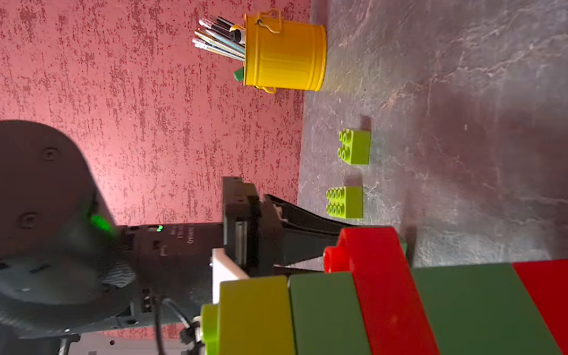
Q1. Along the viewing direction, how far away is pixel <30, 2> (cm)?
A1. 66.5 cm

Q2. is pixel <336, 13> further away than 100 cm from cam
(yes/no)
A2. No

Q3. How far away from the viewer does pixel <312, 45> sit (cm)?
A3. 51.9 cm

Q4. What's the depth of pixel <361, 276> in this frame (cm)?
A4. 10.5 cm

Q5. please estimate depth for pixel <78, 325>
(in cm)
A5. 20.0 cm

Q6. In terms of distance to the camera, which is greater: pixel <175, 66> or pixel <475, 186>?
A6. Pixel <175, 66>

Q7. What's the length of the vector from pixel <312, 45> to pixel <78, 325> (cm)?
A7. 43.2 cm

